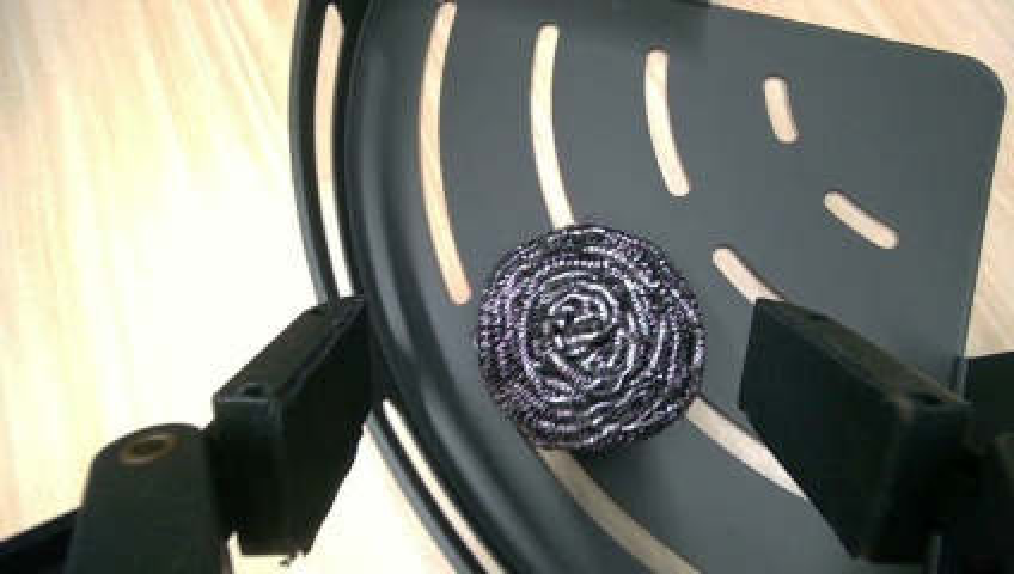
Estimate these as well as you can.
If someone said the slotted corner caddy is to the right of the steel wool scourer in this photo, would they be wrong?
no
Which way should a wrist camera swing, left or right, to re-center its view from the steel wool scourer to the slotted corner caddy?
right
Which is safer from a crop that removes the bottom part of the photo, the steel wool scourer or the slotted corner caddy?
the slotted corner caddy
